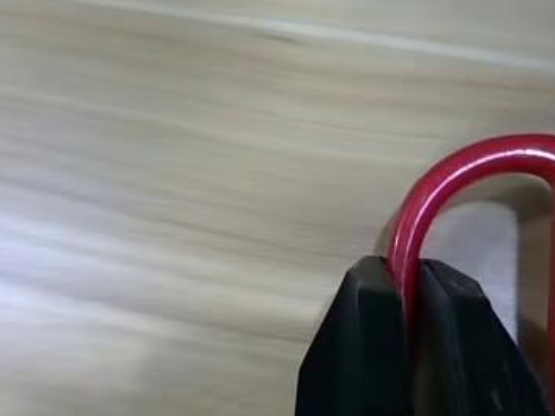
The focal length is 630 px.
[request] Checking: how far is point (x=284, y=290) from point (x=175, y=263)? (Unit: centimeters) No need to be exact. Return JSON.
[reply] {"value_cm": 3}
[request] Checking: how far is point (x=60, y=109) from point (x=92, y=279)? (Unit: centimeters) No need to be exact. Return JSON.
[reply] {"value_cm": 5}
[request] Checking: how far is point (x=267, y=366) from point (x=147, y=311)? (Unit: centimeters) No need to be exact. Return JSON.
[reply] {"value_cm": 3}
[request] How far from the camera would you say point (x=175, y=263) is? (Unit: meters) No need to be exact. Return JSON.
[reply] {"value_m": 0.15}
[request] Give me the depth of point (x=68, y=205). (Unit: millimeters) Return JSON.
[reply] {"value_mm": 157}
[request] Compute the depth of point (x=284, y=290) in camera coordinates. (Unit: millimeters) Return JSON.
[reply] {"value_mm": 137}
